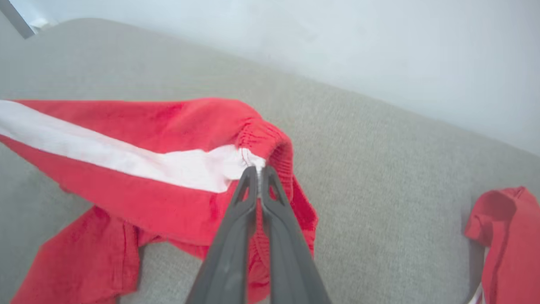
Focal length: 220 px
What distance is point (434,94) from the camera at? 44.1 centimetres
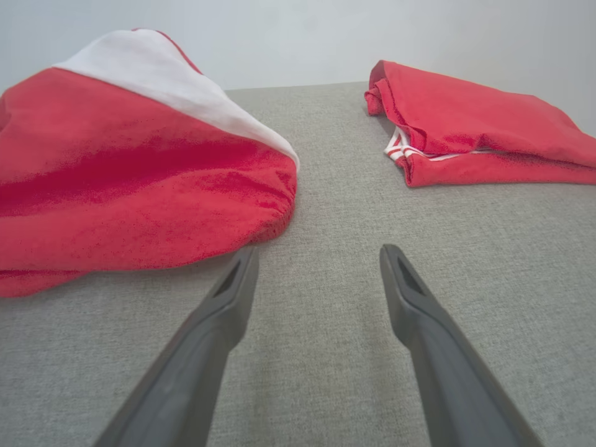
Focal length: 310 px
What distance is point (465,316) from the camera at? 14.4 centimetres
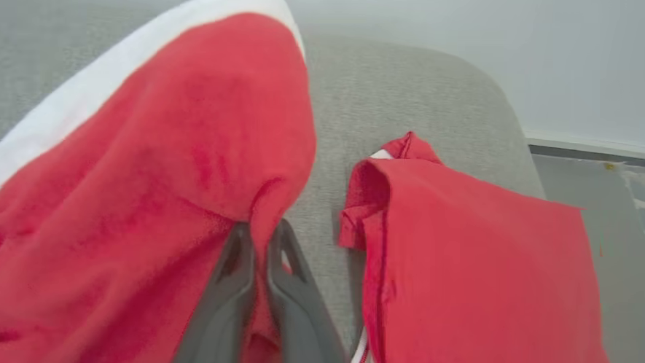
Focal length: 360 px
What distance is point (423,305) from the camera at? 20.6 centimetres
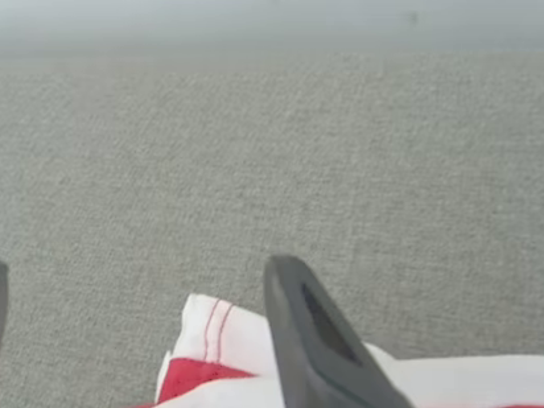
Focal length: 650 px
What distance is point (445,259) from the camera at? 24.0 centimetres
